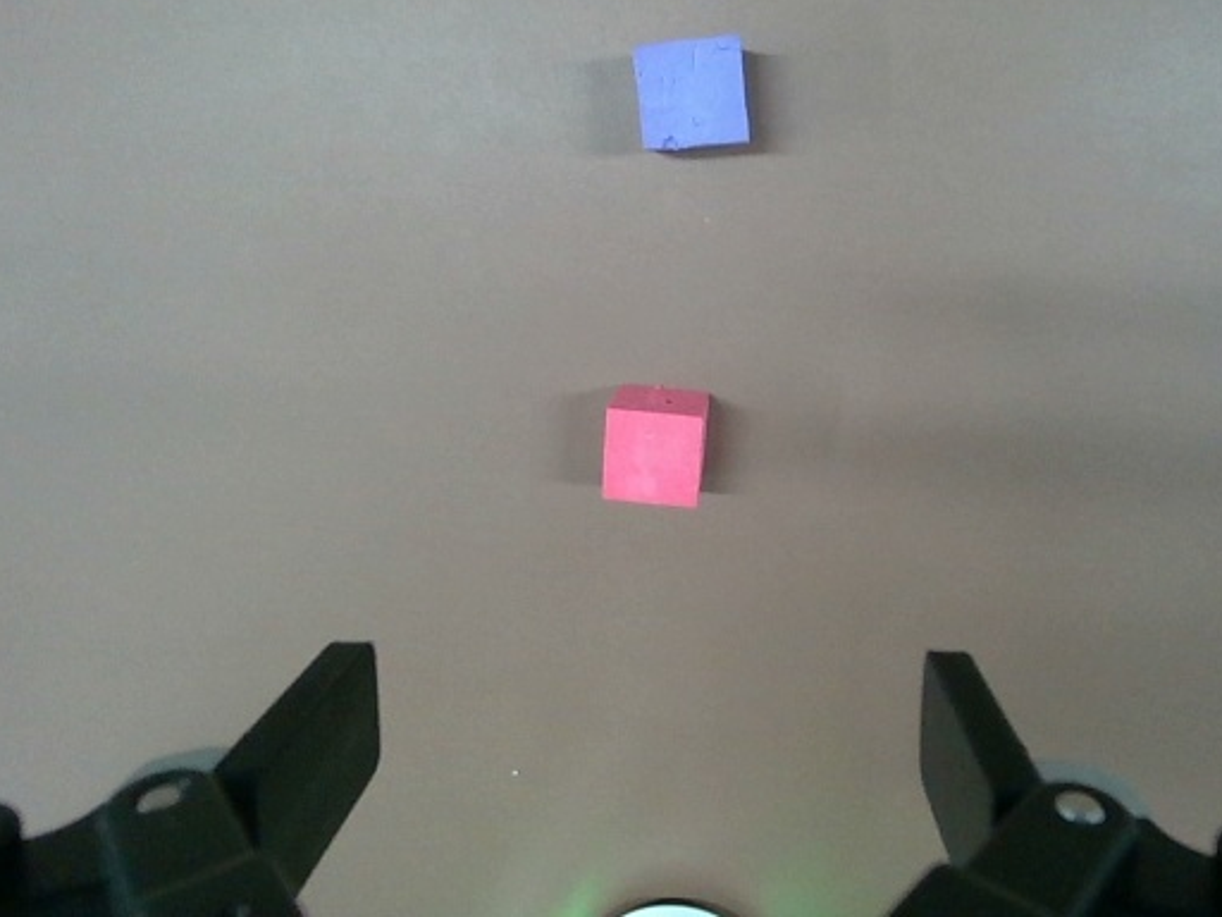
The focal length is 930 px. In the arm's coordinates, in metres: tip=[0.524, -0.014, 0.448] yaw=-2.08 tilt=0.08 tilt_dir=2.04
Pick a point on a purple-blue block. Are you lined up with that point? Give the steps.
Purple-blue block: at (693, 106)
Spot straight below the gripper: (725, 341)
Gap right in the image ≈ -0.016 m
Gap up in the image ≈ 0.145 m
Image right, in the arm's axes = (cos(yaw), sin(yaw)) = (cos(-2.08), sin(-2.08)) = (-0.487, -0.873)
Image up, in the arm's axes = (-sin(yaw), cos(yaw)) = (0.873, -0.487)
Move = gap right · image right + gap up · image up = -0.016 · (-0.487, -0.873) + 0.145 · (0.873, -0.487) = (0.134, -0.057) m
Goal = tip + move = (0.524, -0.014) + (0.134, -0.057) = (0.658, -0.071) m
Length of the move = √(0.134² + (-0.057)²) = 0.146 m
Lined up (within 0.02 m)? 0.146 ≥ 0.02, so no
